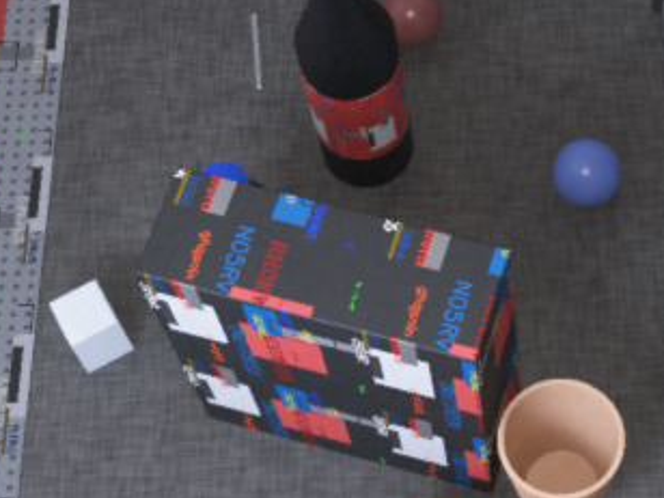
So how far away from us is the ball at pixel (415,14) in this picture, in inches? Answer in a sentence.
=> In this image, the depth of the ball at pixel (415,14) is roughly 47.0 inches.
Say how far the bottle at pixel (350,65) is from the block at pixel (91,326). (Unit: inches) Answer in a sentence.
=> Going straight from the bottle at pixel (350,65) to the block at pixel (91,326) covers 8.8 inches.
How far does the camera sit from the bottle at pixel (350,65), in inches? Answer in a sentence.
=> The camera is separated from the bottle at pixel (350,65) by 41.6 inches.
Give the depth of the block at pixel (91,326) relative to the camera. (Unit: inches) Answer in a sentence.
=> The distance from the camera to the block at pixel (91,326) is 44.0 inches.
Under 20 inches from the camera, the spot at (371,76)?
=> nope
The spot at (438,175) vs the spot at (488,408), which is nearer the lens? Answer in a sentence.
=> In this photo, of the spot at (438,175) and the spot at (488,408), the one closer to the camera is the spot at (488,408).
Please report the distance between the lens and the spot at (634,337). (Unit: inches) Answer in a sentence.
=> The spot at (634,337) is at a depth of 44.2 inches.
